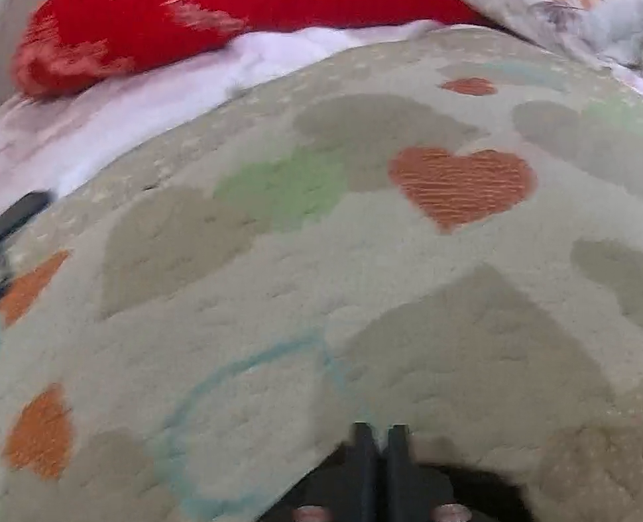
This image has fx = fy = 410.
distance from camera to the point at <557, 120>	258 millimetres
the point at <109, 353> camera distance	187 millimetres
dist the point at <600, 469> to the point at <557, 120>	251 millimetres
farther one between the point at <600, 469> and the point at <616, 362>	the point at <616, 362>
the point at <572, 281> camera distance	164 millimetres
